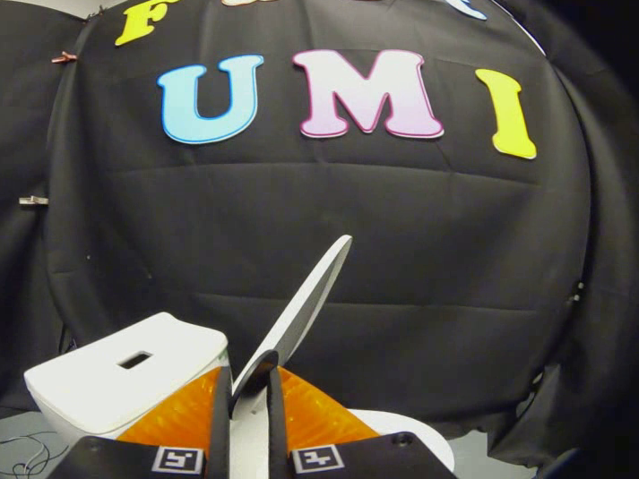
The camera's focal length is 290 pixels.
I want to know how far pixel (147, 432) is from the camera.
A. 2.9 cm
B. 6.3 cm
B
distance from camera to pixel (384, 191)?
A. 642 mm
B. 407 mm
A
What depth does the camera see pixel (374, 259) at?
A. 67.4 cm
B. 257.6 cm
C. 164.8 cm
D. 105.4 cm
A
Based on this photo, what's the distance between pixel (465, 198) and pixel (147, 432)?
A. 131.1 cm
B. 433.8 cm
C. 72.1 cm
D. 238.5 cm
C
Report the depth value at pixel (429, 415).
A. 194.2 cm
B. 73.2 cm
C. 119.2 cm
B
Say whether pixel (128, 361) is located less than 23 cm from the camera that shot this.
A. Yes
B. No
B
